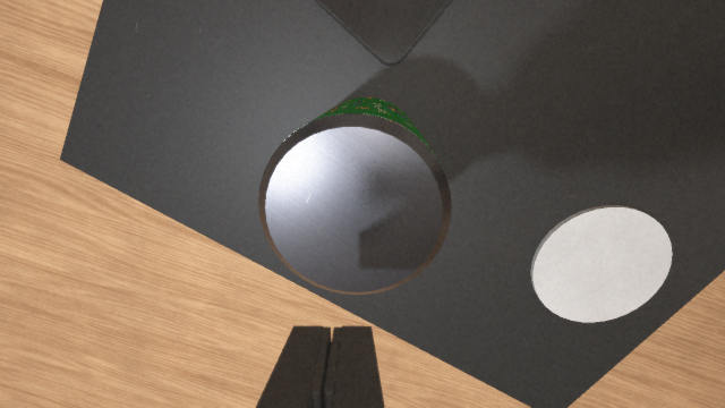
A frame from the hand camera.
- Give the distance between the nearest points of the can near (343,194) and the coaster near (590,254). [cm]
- 10.2 centimetres
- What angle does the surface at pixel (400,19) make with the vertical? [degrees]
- 90°
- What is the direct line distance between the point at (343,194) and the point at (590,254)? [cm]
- 20.8 centimetres
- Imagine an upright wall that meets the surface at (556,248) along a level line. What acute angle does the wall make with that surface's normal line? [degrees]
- 0°
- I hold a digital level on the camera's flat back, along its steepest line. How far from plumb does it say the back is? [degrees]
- 70°
